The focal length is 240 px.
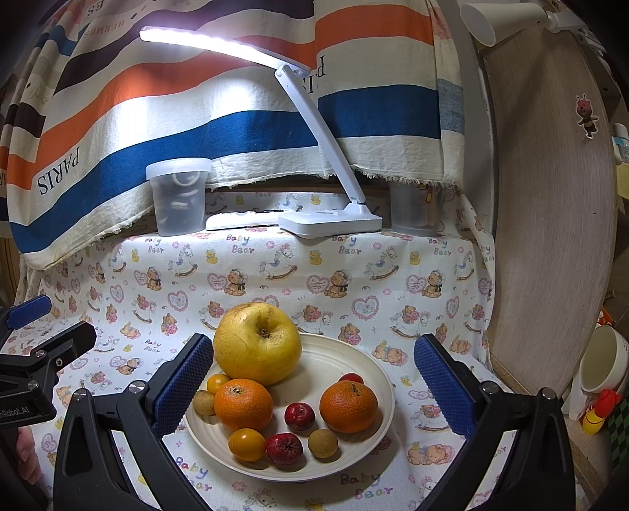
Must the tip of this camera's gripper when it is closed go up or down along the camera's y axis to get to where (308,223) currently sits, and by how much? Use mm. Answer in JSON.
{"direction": "up", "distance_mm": 83}

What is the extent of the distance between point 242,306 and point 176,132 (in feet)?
1.056

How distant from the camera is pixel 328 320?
0.315m

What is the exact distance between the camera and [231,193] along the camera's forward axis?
0.391 meters

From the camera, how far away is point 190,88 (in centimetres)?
28.1

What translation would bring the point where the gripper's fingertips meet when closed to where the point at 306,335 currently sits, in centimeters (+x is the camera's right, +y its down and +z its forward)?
(-1.1, 5.0, 16.1)

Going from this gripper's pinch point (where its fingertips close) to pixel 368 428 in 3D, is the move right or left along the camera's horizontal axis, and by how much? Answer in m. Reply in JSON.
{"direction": "right", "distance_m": 0.045}

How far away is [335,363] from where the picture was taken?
0.263 meters

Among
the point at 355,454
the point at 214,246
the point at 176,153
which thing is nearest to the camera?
the point at 355,454

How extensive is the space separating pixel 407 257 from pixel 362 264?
0.063m

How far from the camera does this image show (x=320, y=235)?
285 mm

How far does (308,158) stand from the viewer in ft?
1.225

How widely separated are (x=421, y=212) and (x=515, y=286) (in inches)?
6.66

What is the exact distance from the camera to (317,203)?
391 millimetres

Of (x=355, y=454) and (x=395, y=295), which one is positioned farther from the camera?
(x=395, y=295)

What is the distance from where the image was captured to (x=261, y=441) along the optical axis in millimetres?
139

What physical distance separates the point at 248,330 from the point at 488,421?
191mm

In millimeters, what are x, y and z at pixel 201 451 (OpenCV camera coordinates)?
(-95, 155, 140)

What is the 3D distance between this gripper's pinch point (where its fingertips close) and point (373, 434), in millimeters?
116

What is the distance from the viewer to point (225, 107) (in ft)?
0.927

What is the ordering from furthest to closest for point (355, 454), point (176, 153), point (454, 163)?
point (176, 153) > point (454, 163) > point (355, 454)

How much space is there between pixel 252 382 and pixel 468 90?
0.502 metres

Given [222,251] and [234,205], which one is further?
[234,205]

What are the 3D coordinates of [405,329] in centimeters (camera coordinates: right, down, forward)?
(11.9, 8.5, 29.4)

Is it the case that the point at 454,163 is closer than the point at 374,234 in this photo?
Yes

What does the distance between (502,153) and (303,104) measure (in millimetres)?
287

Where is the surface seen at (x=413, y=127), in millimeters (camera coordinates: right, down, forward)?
(111, -154, 221)
